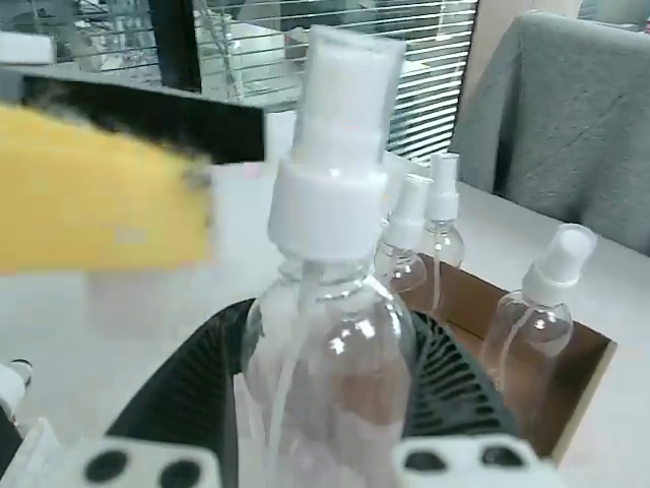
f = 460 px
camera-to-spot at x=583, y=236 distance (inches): 9
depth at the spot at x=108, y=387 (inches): 14
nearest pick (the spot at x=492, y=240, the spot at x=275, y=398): spot at x=275, y=398
